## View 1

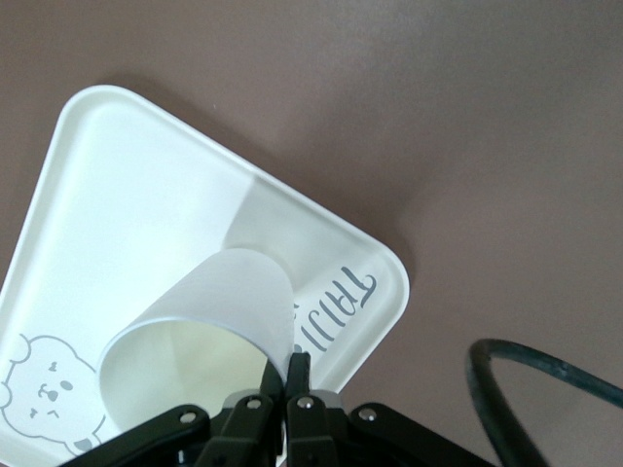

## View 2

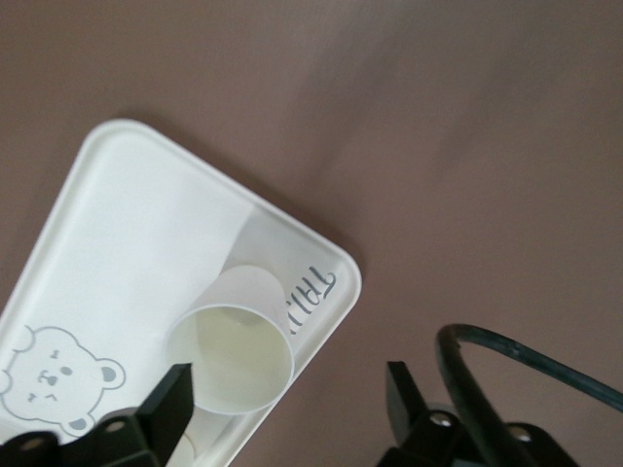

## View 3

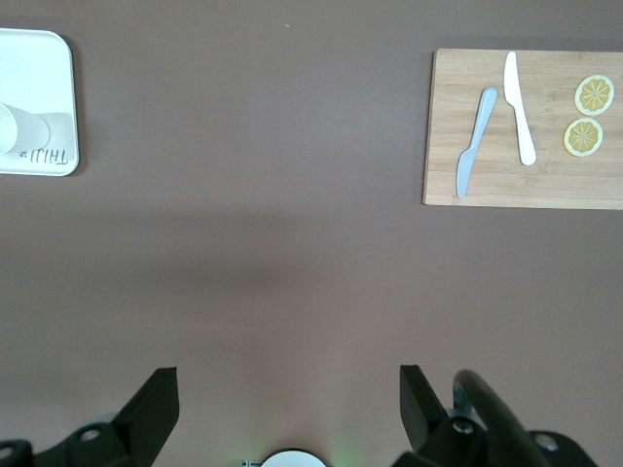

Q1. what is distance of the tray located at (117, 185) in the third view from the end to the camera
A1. 22.2 cm

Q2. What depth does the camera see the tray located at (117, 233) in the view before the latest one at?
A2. 27.7 cm

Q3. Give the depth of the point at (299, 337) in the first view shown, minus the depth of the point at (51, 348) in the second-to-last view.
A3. -6.7 cm

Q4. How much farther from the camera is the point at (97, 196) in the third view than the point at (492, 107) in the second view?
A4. 37.3 cm

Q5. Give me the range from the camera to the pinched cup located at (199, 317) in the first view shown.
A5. 13.2 cm

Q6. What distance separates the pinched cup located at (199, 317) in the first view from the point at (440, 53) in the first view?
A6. 16.8 cm

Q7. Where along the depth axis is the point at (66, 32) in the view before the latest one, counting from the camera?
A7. 24.1 cm

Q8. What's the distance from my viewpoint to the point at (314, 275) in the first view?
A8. 22.6 cm

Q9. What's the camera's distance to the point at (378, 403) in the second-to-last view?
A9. 33.0 cm

